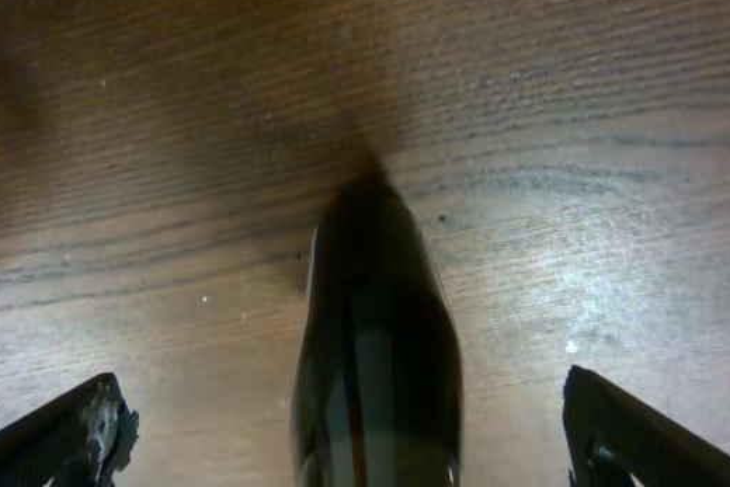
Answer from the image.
What's the lateral misalignment of the dark bottle at pixel (378, 397) relative to the jaws? A rough figure will do.
right by 9 mm
